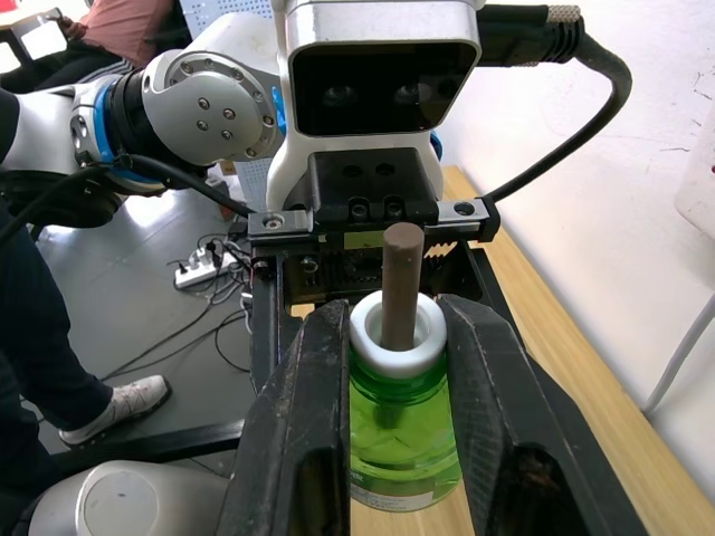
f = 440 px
How far does the point at column 464, row 350 lie from the point of view of this shot (millimeters)? Reply in plain English.
Answer:
The distance between the camera and the point at column 464, row 350 comes out to 78 mm.
Distance from camera: which is greater, the point at column 317, row 413 or the point at column 177, row 69? Reply in plain English.
Answer:
In this photo, of the point at column 317, row 413 and the point at column 177, row 69, the more distant one is the point at column 177, row 69.
distance camera the point at column 311, row 265
I need it in millimeters. Reply in plain English.
Answer:
The point at column 311, row 265 sits 142 mm from the camera.
Please report the distance between the lens and the point at column 196, row 289. I need it in millimeters. Reply in plain English.
Answer:
The image puts the point at column 196, row 289 at a depth of 1503 mm.
How far does the point at column 430, row 154 lie from the point of view of this shot (millimeters)? Reply in plain English.
Answer:
The point at column 430, row 154 sits 153 mm from the camera.
What's the depth to the point at column 193, row 260 (millimeters)? Reply in plain English.
Answer:
From the lens, the point at column 193, row 260 is about 1561 mm away.
